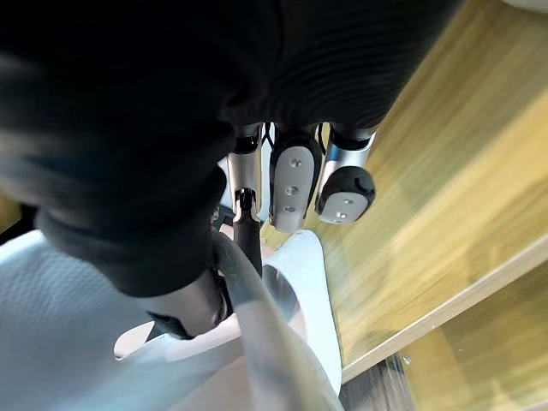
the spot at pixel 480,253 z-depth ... 13.9 cm
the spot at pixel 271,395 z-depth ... 6.1 cm
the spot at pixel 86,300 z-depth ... 11.1 cm
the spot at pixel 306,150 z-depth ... 9.5 cm
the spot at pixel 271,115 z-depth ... 7.2 cm
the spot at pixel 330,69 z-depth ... 5.6 cm
